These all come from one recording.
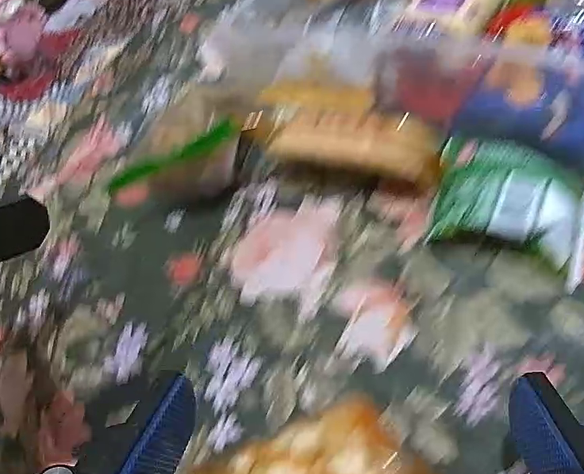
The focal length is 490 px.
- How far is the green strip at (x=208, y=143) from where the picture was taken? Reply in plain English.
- Roughly 9.0 inches from the viewpoint.
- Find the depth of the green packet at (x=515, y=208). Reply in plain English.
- 6.6 inches from the camera.
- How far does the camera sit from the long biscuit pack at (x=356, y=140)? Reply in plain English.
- Maybe 8.0 inches.
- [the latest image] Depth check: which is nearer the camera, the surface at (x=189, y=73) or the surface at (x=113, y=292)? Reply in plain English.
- Should be the surface at (x=113, y=292).
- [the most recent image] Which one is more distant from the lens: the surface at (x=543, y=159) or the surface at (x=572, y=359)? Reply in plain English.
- Looks like the surface at (x=543, y=159).
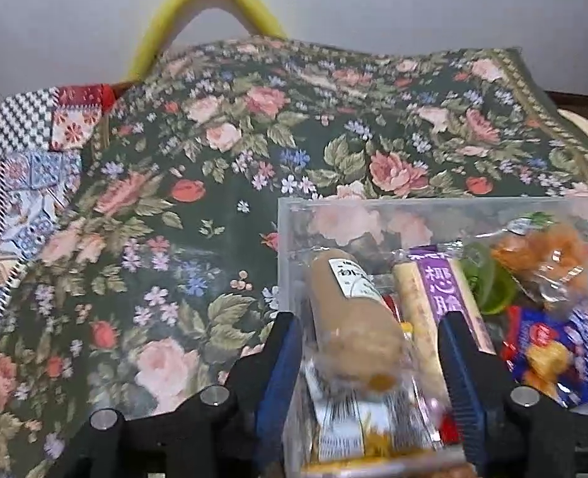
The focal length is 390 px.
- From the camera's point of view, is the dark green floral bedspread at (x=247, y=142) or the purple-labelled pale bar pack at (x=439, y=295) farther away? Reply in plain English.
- It's the dark green floral bedspread.
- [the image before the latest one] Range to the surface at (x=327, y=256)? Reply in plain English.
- Depth: 8.2 inches.
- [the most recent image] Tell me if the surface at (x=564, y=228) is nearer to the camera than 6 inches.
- No
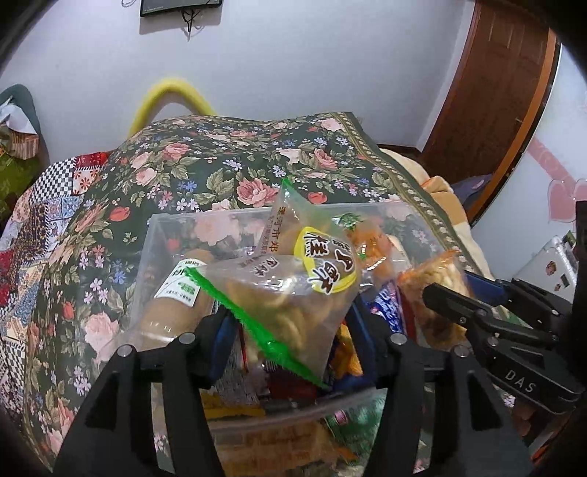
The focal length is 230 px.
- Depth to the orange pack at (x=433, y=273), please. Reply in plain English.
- About 5.6 inches.
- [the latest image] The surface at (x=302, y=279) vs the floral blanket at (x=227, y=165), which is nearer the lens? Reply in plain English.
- Closer: the surface at (x=302, y=279)
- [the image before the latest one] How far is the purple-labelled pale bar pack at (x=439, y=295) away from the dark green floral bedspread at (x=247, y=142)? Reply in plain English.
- I get 8.5 inches.
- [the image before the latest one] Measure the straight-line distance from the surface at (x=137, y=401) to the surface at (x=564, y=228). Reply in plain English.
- About 11.4 inches.
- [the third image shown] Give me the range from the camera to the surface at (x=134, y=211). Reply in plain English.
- It's about 8.8 inches away.
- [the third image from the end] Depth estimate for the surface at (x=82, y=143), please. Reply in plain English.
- About 13.4 inches.
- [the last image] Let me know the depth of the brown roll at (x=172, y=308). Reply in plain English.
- The depth is 4.1 inches.
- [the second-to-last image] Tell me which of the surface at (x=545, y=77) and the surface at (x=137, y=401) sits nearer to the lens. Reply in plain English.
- Closer: the surface at (x=137, y=401)
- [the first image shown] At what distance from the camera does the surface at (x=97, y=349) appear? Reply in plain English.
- The camera is 8.7 inches from the surface at (x=97, y=349).
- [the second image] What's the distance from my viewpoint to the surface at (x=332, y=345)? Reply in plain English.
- 6.3 inches, roughly.
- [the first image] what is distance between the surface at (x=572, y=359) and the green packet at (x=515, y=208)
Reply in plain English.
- Just about 2.4 inches.
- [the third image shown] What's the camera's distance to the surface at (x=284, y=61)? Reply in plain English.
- About 38.4 inches.
